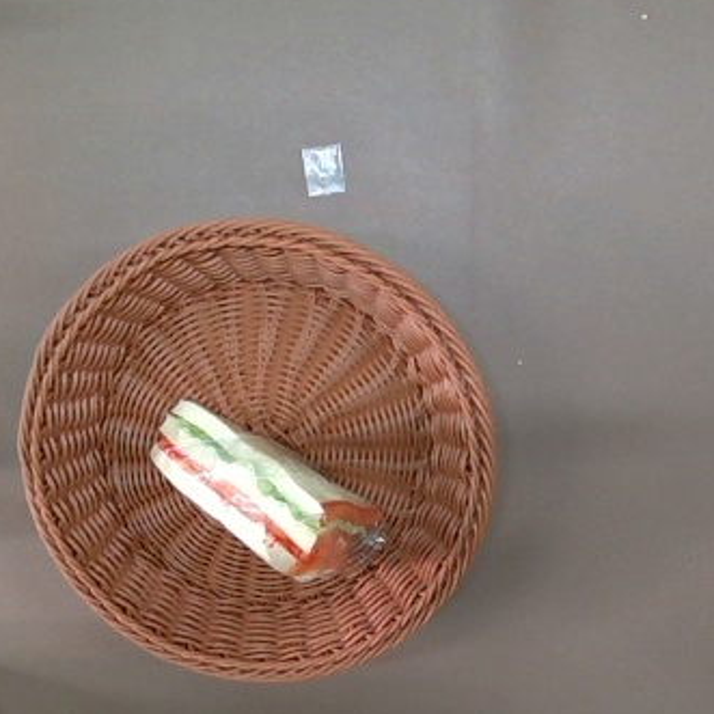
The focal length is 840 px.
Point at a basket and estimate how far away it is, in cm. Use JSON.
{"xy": [277, 322], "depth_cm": 53.8}
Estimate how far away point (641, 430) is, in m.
0.56
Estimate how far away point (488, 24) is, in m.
0.51
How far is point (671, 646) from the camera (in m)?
0.60
